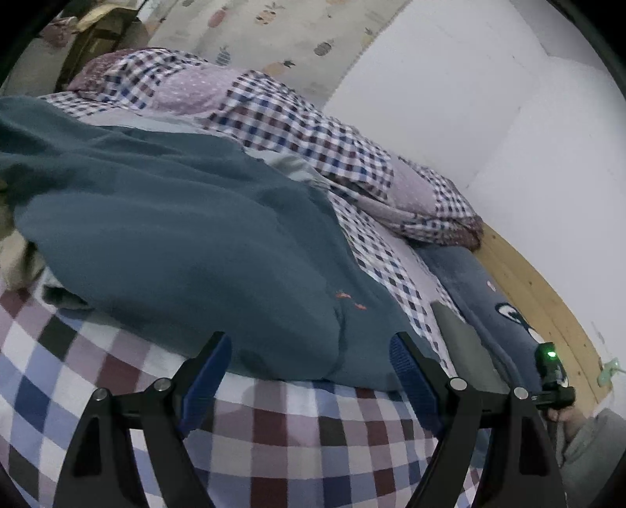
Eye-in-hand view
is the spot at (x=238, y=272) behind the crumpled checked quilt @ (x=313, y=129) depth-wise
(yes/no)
No.
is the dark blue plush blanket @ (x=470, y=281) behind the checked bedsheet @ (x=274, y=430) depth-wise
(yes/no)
Yes.
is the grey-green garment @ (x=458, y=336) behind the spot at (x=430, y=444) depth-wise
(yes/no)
Yes.
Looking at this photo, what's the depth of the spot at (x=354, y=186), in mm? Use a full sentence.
The camera sees the spot at (x=354, y=186) at a depth of 772 mm.
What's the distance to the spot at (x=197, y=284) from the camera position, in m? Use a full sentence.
The z-distance from the camera to the spot at (x=197, y=284) is 0.126 m.
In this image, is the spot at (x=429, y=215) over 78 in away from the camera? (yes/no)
No.
